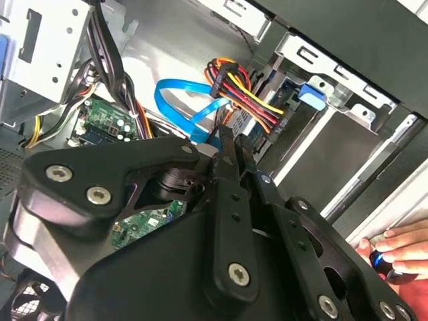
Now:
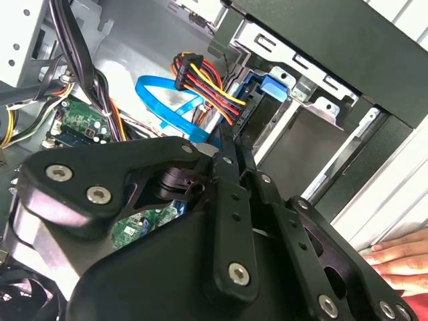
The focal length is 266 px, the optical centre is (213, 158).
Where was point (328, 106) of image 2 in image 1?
[364, 112]
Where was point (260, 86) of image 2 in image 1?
[298, 95]
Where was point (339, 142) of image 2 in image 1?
[374, 147]
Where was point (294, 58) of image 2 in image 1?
[335, 69]
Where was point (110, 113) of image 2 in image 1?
[137, 114]
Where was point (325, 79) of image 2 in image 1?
[365, 89]
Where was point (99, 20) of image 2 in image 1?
[124, 21]
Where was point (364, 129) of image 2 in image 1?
[400, 135]
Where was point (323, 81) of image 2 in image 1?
[363, 91]
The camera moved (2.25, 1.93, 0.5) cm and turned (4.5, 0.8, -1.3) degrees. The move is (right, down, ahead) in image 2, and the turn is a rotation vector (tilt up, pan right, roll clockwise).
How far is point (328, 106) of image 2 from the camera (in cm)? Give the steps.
Match in image 1: (364, 112)
Lens distortion: small
With the camera's turn undone = (364, 112) rotated by (-4.5, -0.8, 1.3) degrees = (358, 137)
Parallax in y = 137 - 106 = 31 px
Pixels from centre = 137 - 158 = -21 px
Depth = (focal length * move down - pixels from centre * move ahead) / parallax = (266 * 1.93 - (-21) * 0.5) / 31 = (513.38 - (-10.5)) / 31 = 523.88 / 31 = 16.9 cm
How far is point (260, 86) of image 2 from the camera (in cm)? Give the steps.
Match in image 1: (298, 95)
Lens distortion: small
With the camera's turn undone = (298, 95) rotated by (-4.5, -0.8, 1.3) degrees = (294, 119)
Parallax in x = 294 - 260 = 34 px
Pixels from centre = 294 - 213 = 81 px
Depth = (focal length * move right - pixels from centre * move ahead) / parallax = (266 * 2.25 - 81 * 0.5) / 34 = (598.5 - 40.5) / 34 = 558 / 34 = 16.4 cm
